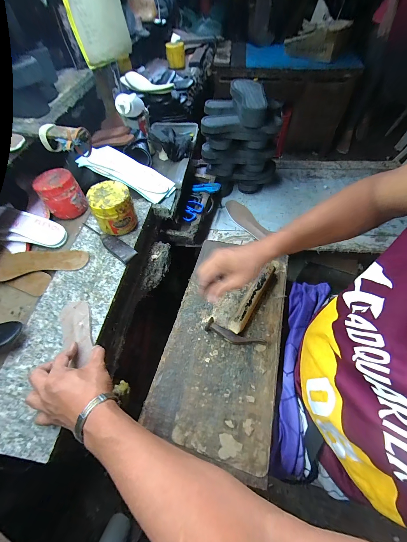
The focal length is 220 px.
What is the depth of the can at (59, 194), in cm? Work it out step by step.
Edges: (46, 171), (78, 217)
Real span parallel to the image plane ≈ 15.2 cm
Span in the image = √((78 - 46)² + (217 - 171)²) = 56 px
Distance from the camera = focal length × real span / span in the image = 220 × 15.2 / 56 = 59.7 cm
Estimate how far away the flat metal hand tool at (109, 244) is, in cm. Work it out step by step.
Edges: (83, 223), (131, 259)
Real span parallel to the image plane ≈ 15.0 cm
Span in the image = √((131 - 83)² + (259 - 223)²) = 60 px
Distance from the camera = focal length × real span / span in the image = 220 × 15.0 / 60 = 55.0 cm
